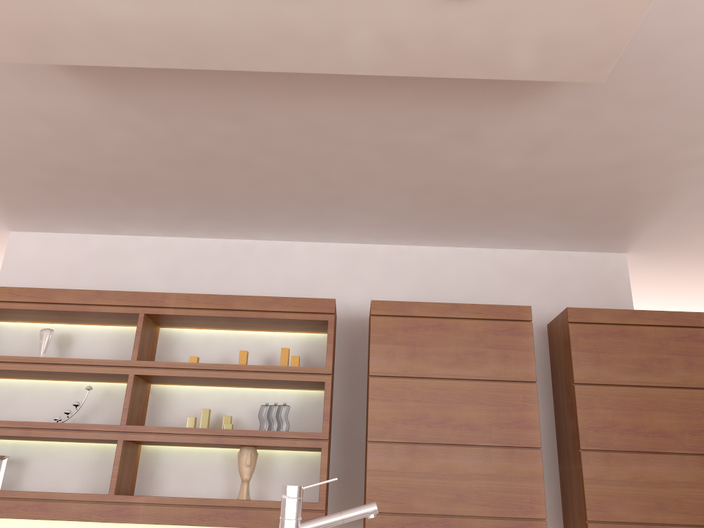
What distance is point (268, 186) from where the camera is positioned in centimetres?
327

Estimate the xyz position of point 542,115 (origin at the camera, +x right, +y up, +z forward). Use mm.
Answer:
(808, 629, 2590)

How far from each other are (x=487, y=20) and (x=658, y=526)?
2580 mm

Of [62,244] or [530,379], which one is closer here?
[530,379]

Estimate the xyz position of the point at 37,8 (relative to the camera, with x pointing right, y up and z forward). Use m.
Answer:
(-0.99, 0.81, 1.93)

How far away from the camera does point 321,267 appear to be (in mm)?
3891

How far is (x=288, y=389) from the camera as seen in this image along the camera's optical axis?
354cm

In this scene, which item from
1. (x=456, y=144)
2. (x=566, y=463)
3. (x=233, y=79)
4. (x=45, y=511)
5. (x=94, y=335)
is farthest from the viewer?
(x=94, y=335)

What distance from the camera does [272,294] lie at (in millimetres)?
3826

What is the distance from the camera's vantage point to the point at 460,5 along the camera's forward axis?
72.9 inches

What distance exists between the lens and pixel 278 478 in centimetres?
337

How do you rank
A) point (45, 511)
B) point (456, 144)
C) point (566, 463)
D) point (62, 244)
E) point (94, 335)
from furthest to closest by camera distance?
point (62, 244) → point (94, 335) → point (566, 463) → point (45, 511) → point (456, 144)

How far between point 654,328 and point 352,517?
2.74m

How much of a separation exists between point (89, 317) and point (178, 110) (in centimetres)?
150

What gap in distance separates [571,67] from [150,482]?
2.93 metres

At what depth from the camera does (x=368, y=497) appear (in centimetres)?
305

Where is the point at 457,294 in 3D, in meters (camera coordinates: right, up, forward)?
(0.66, -0.19, 3.83)

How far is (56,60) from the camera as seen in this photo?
7.09ft

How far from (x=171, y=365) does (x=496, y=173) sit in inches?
78.1

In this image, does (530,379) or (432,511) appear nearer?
(432,511)

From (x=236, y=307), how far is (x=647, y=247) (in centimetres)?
256

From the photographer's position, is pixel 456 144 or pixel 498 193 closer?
pixel 456 144

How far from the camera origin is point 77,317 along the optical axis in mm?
3516
